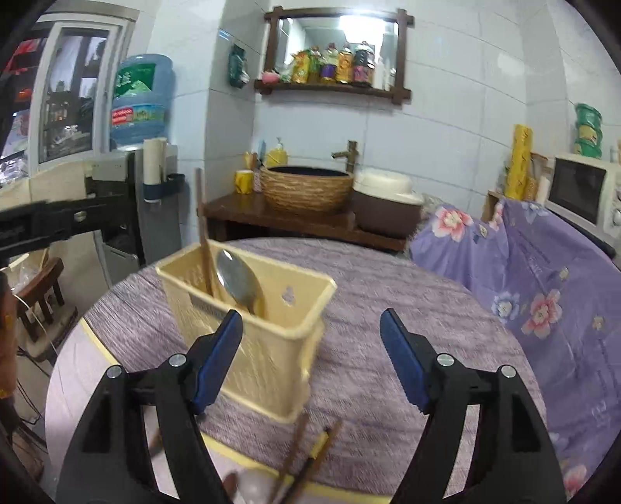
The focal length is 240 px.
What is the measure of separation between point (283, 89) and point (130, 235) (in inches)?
39.13

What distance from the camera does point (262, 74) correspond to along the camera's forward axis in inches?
36.56

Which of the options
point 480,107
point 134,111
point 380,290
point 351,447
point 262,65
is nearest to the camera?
point 351,447

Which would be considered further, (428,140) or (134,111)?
(428,140)

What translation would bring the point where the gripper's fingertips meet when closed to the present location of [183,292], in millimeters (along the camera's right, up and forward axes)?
(-101, 3, 35)

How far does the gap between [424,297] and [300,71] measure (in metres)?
1.078

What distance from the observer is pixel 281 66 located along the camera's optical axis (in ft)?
3.211

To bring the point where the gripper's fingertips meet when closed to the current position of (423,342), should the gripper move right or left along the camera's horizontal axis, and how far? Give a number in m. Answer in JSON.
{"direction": "right", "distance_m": 0.044}

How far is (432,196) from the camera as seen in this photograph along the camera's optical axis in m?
1.037

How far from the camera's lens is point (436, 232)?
0.687 m

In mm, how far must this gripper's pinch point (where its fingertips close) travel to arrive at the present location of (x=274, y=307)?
96

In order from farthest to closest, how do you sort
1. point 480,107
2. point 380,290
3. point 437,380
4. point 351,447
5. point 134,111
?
point 480,107 → point 134,111 → point 380,290 → point 351,447 → point 437,380

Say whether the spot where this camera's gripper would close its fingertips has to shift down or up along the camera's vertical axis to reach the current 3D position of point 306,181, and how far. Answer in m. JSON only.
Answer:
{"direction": "up", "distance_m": 0.264}

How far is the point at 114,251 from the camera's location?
2.613ft

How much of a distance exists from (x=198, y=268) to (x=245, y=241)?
0.379 meters

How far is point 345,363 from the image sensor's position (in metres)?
0.286

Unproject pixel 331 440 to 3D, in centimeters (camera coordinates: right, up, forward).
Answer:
(2.1, -19.3, 18.5)

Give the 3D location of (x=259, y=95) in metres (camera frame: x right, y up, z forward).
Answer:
(-0.275, 0.829, 1.057)

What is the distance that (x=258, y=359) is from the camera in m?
0.159

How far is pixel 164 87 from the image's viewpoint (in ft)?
2.182

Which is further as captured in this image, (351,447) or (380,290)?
(380,290)

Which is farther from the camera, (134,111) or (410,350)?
(134,111)

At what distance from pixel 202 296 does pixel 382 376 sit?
9.51 inches

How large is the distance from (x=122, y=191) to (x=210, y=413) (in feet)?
2.766

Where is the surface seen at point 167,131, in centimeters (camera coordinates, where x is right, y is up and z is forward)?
(-63.4, 52.4, 81.6)

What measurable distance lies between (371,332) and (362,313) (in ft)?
0.148

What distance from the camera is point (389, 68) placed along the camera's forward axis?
843 millimetres
